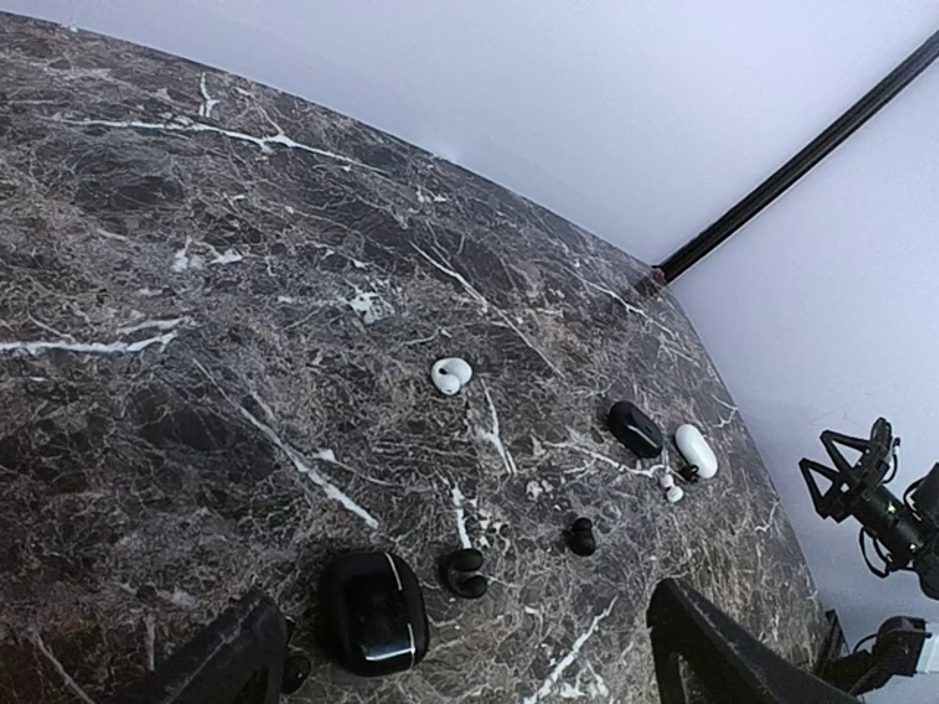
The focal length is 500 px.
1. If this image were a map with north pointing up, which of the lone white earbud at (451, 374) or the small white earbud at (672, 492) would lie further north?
The lone white earbud
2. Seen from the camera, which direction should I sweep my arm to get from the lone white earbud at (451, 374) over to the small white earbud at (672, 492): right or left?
Right
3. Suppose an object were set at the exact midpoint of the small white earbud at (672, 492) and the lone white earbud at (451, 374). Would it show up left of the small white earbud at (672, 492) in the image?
Yes
